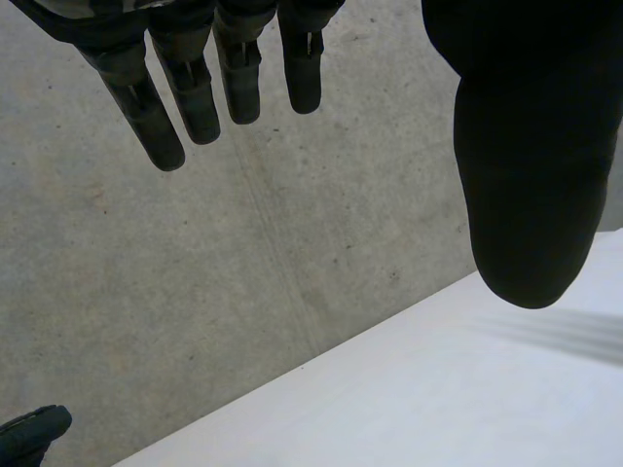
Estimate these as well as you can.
From where the picture was taken, the spot at pixel <284, 438> is about 48 centimeters away.
The spot at pixel <67, 276> lies at roughly 58 centimeters from the camera.
Out of the spot at pixel <599, 425> and the spot at pixel <399, 230>, the one further from the camera is the spot at pixel <399, 230>.
Depth comparison of the spot at pixel <54, 288> and the spot at pixel <377, 145>: the farther is the spot at pixel <377, 145>.
Looking through the camera, the spot at pixel <397, 216> is about 80 centimeters away.
Straight-line distance, the spot at pixel <399, 230> to the spot at pixel <67, 276>: 60 centimeters.
